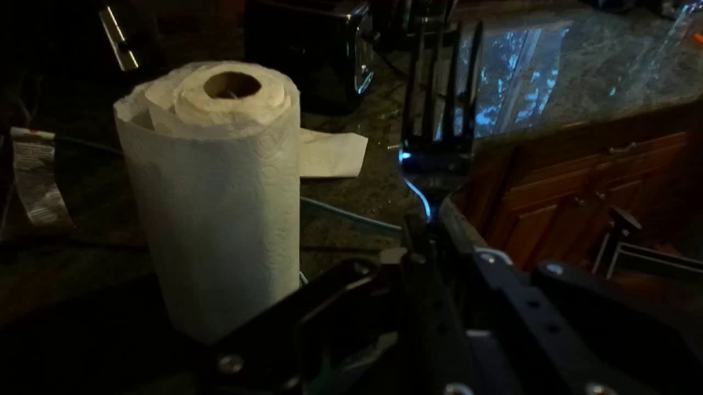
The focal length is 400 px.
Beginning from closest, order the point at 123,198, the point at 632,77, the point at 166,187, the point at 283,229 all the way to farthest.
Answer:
the point at 166,187 → the point at 283,229 → the point at 123,198 → the point at 632,77

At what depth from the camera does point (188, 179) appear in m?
0.283

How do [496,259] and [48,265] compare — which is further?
[48,265]

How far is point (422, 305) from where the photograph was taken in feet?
0.316

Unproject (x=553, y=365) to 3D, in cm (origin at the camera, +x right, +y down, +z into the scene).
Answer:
(3.7, 3.1, 7.5)

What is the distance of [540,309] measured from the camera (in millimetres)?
95

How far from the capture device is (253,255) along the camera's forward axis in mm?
352

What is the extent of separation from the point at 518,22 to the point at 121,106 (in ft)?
4.109

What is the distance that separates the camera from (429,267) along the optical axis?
0.122 m

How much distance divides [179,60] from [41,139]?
543mm

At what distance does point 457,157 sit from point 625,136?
3.330 ft

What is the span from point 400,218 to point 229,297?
0.979 feet

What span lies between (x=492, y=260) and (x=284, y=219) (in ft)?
0.822

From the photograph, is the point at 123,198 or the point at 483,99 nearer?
the point at 123,198

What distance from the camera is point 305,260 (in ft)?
1.779

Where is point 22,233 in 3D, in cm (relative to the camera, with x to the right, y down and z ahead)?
(-45.5, 4.7, 55.2)

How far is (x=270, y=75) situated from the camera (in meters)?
0.322

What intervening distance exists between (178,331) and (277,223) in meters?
0.216

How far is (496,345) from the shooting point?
0.302 ft

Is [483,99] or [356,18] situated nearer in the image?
[356,18]

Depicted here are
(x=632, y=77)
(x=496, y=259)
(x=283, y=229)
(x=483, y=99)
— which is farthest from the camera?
(x=632, y=77)

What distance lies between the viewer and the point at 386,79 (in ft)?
3.011

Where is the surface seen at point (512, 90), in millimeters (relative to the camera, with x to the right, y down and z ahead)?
(361, -247, 919)
